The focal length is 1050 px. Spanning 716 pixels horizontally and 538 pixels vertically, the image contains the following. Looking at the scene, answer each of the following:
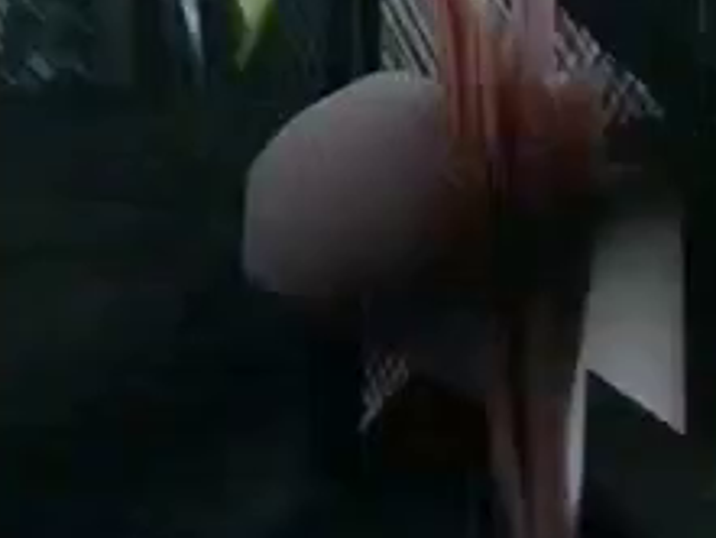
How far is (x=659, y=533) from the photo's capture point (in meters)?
0.067

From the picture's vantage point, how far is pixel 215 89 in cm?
18.4

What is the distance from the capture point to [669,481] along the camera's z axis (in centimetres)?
7.4

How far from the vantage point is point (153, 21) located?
17.8 centimetres

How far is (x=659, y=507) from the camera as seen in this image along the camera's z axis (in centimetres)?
7.0

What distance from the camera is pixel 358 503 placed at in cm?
7.1

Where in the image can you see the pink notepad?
(461,218)

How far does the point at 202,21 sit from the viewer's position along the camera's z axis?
18.2 centimetres

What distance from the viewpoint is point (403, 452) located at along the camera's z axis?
0.260 ft
